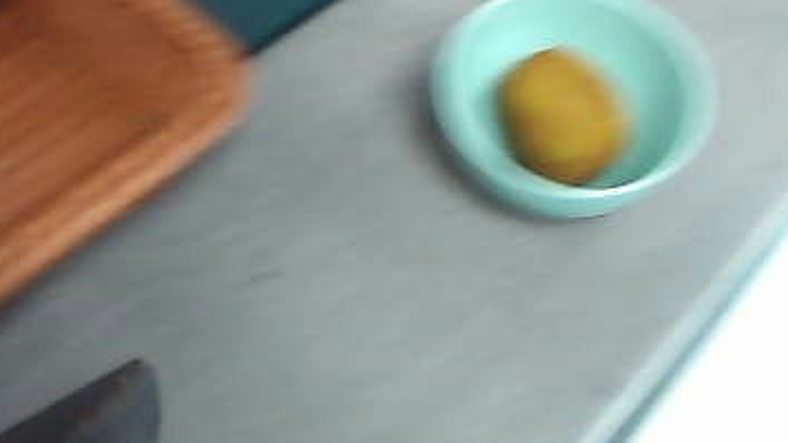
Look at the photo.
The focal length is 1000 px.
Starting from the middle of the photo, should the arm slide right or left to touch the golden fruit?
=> right
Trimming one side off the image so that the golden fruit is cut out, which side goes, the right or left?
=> right
